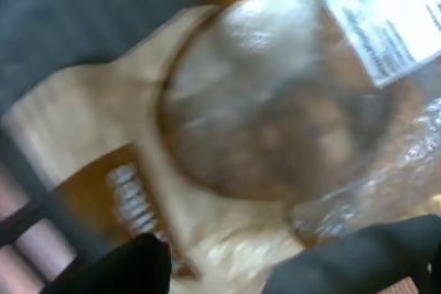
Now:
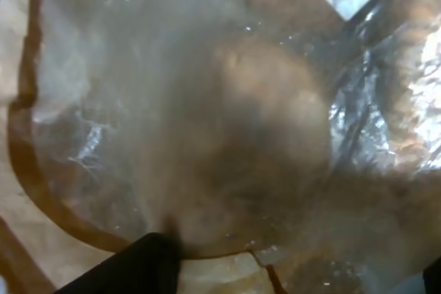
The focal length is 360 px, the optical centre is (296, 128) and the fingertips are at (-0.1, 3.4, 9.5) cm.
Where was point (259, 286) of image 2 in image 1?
[282, 221]
